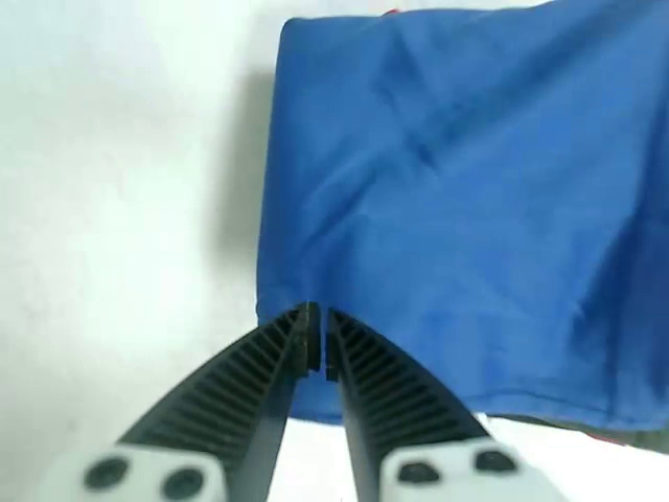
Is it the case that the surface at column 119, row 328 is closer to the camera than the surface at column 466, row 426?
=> Nope.
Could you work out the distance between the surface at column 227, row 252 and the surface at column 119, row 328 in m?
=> 0.06
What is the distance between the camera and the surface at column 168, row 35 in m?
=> 0.21
